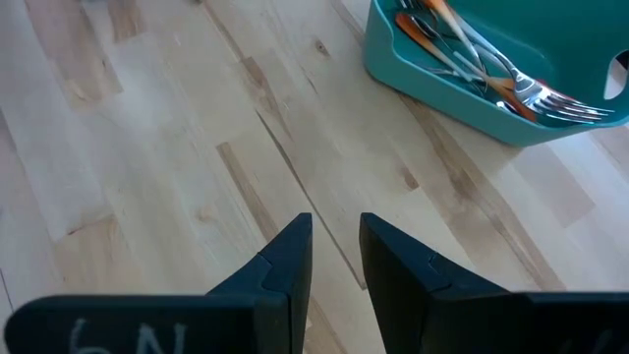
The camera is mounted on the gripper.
(1) For the slowest grab of the green tray at (562,37), should the gripper parked at the right or left edge of the picture be used?
Solution: Left.
(2) Dragging the silver fork at (544,101) to the left in the image: toward the centre or away from the centre?
Solution: Toward the centre.
